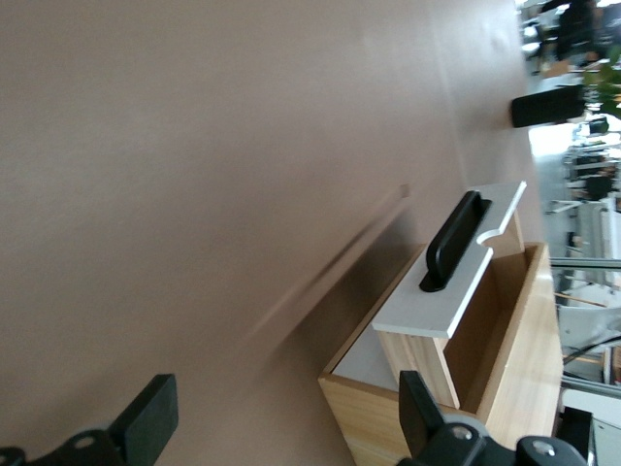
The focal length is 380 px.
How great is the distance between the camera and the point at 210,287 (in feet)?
1.212

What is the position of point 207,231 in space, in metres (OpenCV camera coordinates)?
(-0.104, -0.006, 0.368)

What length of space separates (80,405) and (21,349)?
6.1 cm

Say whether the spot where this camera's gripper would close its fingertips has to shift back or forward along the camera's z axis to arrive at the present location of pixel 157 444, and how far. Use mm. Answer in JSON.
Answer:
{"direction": "back", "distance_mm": 32}

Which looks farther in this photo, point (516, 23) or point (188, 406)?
point (516, 23)

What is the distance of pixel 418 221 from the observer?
2.295ft

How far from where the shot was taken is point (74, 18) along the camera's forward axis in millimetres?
284

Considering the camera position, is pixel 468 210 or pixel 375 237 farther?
pixel 375 237

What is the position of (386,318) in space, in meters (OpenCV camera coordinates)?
(0.072, 0.081, 0.373)

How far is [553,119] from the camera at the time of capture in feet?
3.622

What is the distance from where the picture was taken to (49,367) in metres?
0.269

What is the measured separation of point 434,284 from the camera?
38.4cm

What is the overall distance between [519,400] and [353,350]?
7.95 inches

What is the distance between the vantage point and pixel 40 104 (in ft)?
0.878

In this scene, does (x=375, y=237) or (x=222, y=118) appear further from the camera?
(x=375, y=237)

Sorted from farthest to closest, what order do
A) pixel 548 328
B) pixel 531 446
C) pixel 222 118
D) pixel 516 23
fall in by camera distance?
pixel 516 23
pixel 548 328
pixel 222 118
pixel 531 446

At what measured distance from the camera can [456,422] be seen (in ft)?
0.362

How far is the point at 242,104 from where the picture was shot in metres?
0.400

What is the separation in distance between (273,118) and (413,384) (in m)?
0.363

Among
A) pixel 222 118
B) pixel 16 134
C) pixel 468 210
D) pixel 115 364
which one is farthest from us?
pixel 468 210

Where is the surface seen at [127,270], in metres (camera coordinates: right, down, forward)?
(-0.155, 0.027, 0.311)

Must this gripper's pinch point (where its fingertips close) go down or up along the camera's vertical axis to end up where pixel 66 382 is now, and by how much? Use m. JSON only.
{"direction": "down", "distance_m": 0.045}

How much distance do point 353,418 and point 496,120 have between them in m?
0.965

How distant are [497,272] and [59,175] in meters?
0.584

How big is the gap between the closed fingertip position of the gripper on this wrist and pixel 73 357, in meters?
0.208

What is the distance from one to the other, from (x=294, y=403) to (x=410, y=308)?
193 millimetres

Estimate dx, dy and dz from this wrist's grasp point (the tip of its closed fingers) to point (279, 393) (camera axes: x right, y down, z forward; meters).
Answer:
(-0.029, 0.119, 0.271)
